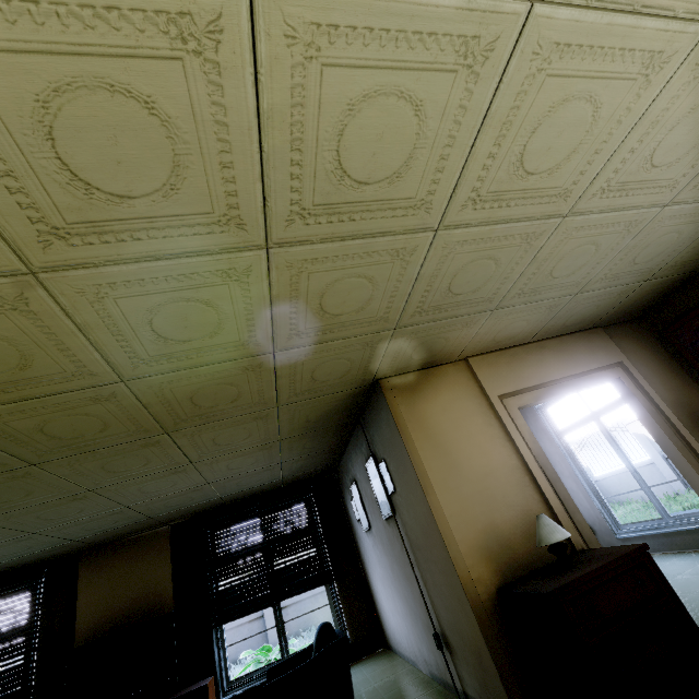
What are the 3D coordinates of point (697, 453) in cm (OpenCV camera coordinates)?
(367, 110, 369)

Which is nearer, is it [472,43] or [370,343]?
[472,43]

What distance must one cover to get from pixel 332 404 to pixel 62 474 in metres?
2.56

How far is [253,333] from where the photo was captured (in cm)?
234

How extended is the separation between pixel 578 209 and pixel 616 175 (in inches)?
10.0

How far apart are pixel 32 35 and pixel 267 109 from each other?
0.65 m

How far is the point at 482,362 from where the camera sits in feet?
12.9

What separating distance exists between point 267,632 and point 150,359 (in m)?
11.7

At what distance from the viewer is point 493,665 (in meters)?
2.53

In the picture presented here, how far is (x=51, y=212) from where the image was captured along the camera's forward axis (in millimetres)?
1325

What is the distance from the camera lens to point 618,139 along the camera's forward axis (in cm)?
194

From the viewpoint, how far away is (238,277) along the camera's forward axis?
6.21ft

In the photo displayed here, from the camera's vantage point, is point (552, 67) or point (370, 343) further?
point (370, 343)

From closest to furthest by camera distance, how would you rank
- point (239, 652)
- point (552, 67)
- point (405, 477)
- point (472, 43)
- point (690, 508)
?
point (472, 43) → point (552, 67) → point (405, 477) → point (690, 508) → point (239, 652)

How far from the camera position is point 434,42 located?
1.26 meters

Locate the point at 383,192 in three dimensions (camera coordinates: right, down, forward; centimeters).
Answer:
(17, -78, 173)

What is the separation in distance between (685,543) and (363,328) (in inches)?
222

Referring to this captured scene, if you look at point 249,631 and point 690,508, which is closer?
point 690,508

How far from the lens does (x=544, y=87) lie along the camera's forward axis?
5.06 feet

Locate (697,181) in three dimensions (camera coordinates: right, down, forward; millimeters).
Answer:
(2508, -1209, 2520)

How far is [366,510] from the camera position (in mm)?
5152

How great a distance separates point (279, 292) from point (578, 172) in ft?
6.21

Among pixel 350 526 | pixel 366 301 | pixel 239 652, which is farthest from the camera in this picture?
pixel 239 652
